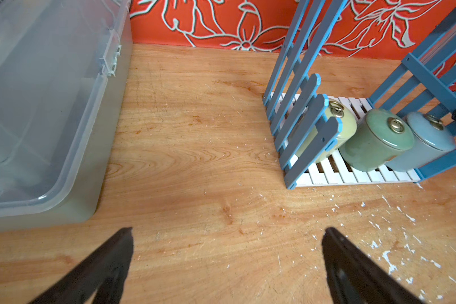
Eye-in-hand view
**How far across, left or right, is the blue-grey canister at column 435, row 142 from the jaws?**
Right 34.8 centimeters

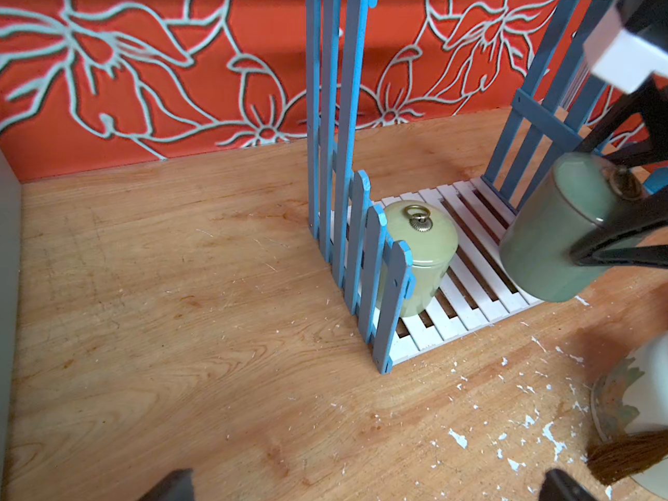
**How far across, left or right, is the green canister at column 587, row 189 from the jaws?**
Right 16.3 centimeters

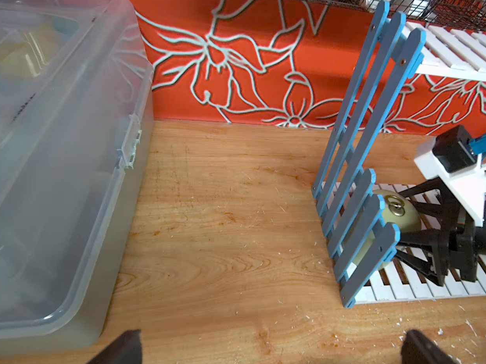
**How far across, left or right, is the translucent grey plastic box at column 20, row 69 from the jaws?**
Left 23.5 centimeters

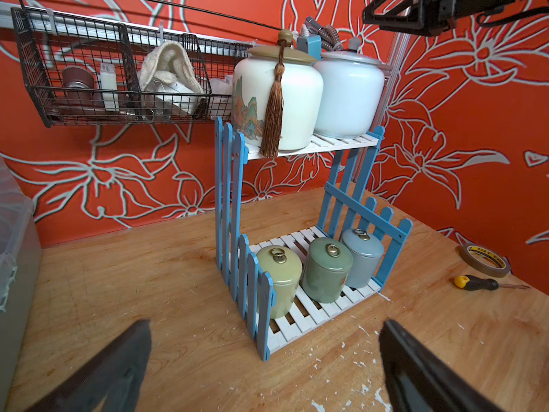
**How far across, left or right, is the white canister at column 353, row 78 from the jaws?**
Right 13.2 centimeters

